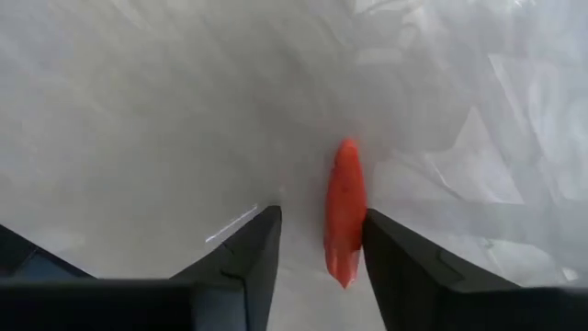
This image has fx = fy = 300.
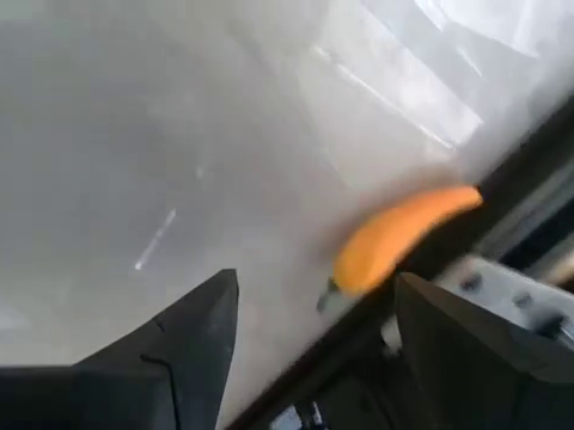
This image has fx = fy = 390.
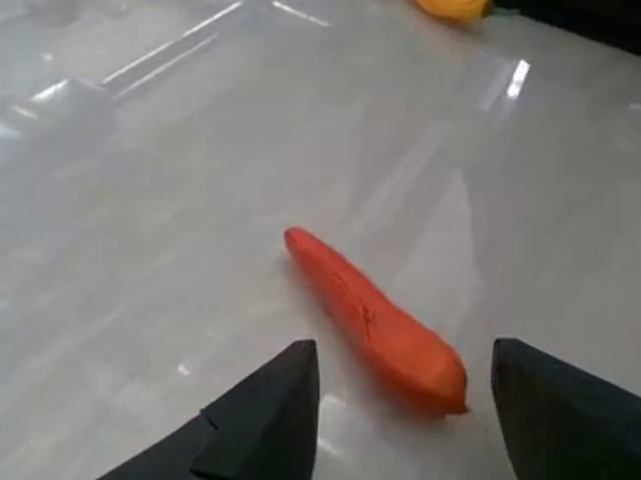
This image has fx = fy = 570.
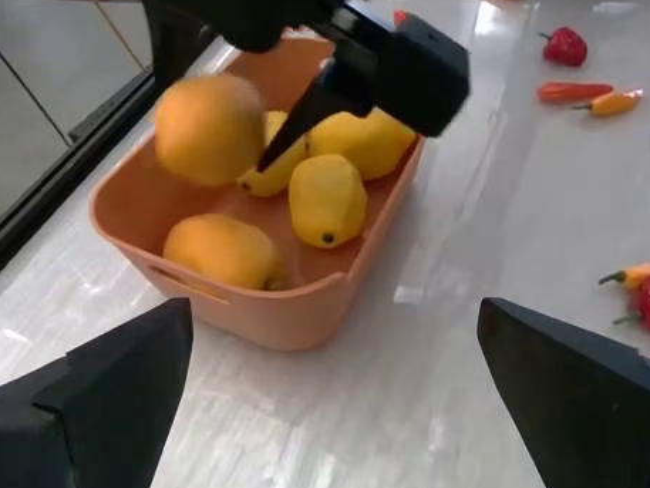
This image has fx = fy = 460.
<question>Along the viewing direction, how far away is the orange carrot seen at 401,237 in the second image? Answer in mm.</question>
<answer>~129 mm</answer>
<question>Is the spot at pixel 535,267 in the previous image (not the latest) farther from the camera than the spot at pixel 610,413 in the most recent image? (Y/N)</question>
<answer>Y</answer>
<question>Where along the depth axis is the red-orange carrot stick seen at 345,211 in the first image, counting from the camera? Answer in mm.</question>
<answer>~96 mm</answer>
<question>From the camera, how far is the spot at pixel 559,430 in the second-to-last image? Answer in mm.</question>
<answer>~74 mm</answer>
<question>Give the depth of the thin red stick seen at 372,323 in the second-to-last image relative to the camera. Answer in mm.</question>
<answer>~113 mm</answer>
